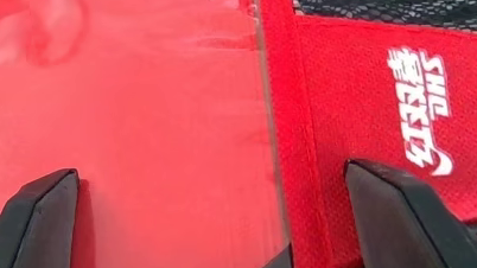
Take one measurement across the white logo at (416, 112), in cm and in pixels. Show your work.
Physical size ≈ 1.6 cm
Edge pixels: (398, 116), (448, 106)
Size in pixels = √((448 − 398)² + (116 − 106)²) = 51 px
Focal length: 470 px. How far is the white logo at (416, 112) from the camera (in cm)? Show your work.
Depth = focal length × physical size ÷ size in pixels = 470 × 1.6 ÷ 51 = 14.7 cm
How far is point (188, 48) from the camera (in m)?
0.15
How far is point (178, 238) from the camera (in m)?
0.12
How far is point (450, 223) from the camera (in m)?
0.09
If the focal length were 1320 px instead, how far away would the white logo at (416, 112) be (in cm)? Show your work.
Depth = focal length × physical size ÷ size in pixels = 1320 × 1.6 ÷ 51 = 41.4 cm
